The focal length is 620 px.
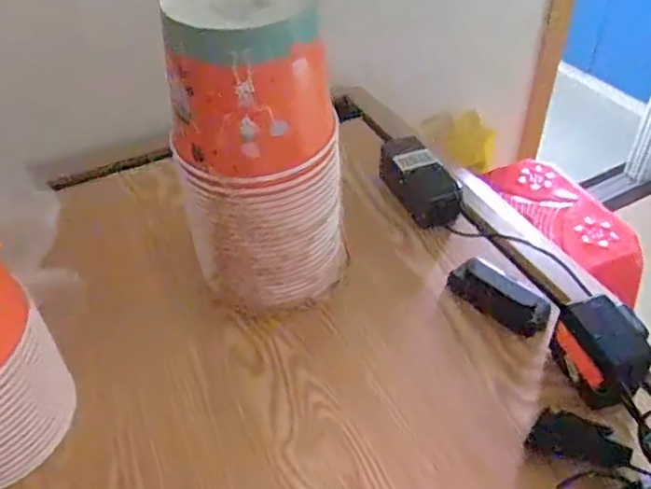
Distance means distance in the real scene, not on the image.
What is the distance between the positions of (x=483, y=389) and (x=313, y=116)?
0.997 ft

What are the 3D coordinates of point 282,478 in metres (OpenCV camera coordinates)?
(-0.037, 0.201, 0.529)

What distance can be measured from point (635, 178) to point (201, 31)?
78.96 inches

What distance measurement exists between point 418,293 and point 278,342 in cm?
16.5

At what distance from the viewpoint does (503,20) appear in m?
1.43

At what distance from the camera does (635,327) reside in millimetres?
552

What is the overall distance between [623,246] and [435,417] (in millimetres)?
582

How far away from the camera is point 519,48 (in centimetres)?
142.6

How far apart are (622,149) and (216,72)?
2185 mm

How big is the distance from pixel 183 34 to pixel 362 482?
39.9cm

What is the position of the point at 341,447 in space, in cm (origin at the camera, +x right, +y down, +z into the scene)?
(1.5, 18.1, 54.9)

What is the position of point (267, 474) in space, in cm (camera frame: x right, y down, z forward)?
(-5.0, 19.9, 53.2)

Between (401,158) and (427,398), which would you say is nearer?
(427,398)

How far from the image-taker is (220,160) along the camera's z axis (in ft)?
1.76

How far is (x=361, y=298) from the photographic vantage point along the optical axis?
26.84 inches

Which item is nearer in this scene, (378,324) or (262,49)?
(262,49)

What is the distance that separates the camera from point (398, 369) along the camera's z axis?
0.61 meters

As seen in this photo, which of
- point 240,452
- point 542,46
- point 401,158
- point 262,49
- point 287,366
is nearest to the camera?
point 262,49

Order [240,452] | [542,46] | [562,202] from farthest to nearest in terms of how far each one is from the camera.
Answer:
[542,46]
[562,202]
[240,452]

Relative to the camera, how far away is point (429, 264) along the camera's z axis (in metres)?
0.71

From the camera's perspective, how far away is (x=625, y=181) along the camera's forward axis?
7.032 feet

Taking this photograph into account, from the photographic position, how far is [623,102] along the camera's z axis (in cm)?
216.7

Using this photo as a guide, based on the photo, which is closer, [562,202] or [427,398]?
[427,398]
